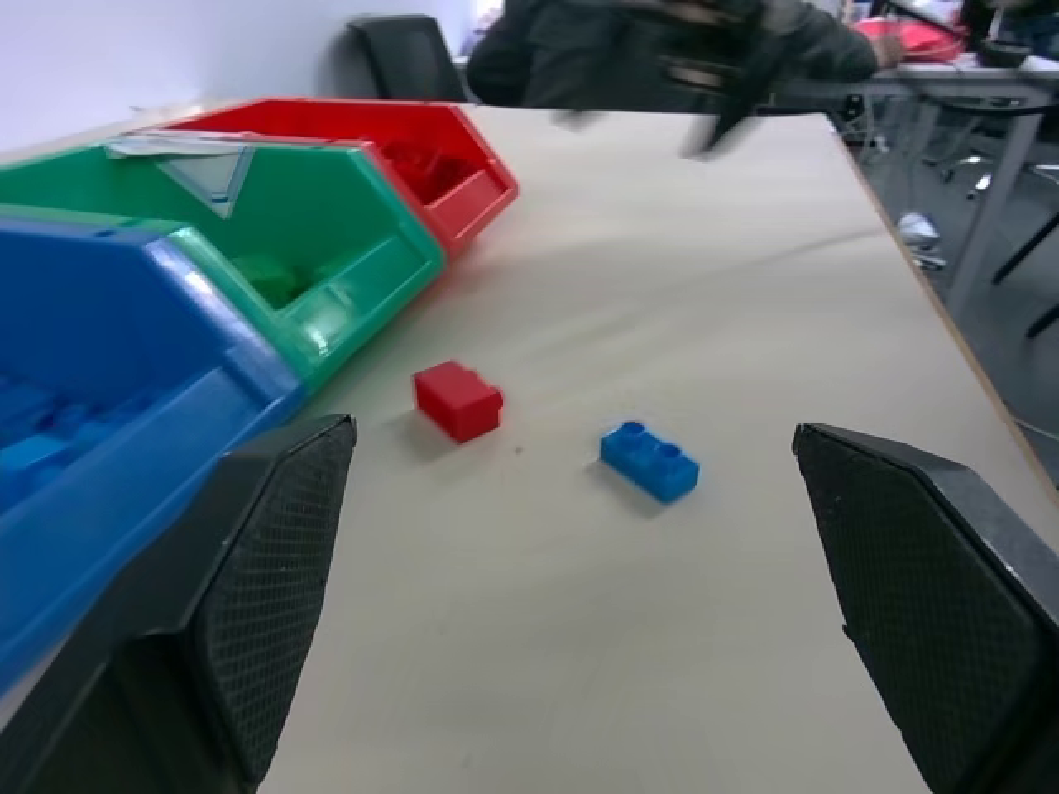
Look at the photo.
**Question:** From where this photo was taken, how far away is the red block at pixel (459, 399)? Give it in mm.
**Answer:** About 229mm.

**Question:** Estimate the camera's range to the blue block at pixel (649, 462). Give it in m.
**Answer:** Close to 0.206m.

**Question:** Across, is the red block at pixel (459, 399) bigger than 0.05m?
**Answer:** Nope.

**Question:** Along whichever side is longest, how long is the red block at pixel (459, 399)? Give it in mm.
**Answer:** Probably 36mm.

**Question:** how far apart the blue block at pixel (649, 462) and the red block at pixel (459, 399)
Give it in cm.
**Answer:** approx 6.9cm

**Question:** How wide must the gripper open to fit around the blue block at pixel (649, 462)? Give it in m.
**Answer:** Maybe 0.016m.

